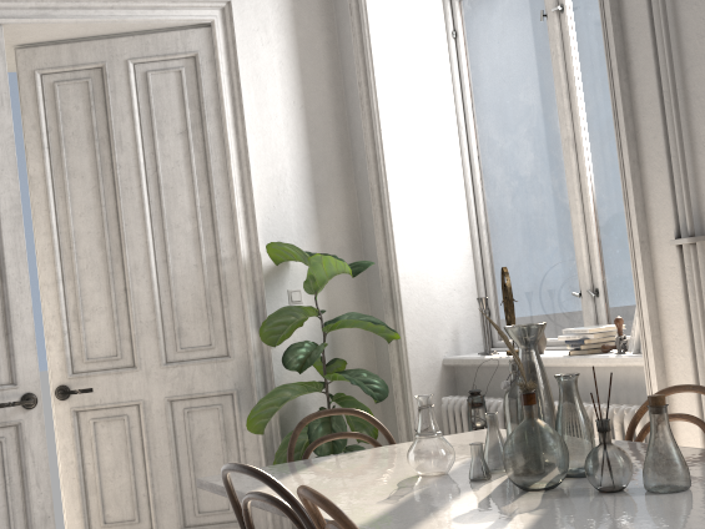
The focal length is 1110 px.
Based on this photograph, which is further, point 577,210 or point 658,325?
point 577,210

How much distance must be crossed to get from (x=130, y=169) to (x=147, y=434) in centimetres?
138

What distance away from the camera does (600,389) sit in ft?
15.6

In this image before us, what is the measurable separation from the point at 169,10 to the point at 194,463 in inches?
92.2

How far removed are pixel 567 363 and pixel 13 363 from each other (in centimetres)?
257

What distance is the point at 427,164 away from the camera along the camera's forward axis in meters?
5.83

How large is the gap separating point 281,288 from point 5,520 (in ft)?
5.89

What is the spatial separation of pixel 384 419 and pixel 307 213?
1.18m

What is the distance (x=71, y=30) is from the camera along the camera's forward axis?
560 cm

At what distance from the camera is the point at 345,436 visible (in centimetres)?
378

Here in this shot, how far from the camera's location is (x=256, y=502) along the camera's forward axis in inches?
118

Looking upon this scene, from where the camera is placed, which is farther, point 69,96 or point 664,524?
point 69,96

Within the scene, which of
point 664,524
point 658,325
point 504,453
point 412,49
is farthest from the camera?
point 412,49

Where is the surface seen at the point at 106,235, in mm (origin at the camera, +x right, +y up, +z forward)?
(-1283, 153, 5711)

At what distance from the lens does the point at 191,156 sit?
18.9 feet

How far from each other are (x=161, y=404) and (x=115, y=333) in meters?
0.44

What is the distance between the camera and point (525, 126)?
5.46 meters

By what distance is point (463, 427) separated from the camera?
5.42 m

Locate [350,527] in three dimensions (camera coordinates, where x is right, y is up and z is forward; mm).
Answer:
(-5, -489, 2058)

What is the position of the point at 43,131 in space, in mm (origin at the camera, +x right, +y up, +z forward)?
(-1616, 695, 5704)

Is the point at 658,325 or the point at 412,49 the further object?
the point at 412,49

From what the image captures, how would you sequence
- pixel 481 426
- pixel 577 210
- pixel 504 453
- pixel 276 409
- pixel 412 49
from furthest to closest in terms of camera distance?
pixel 412 49
pixel 276 409
pixel 577 210
pixel 481 426
pixel 504 453

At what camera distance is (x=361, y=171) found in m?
5.97
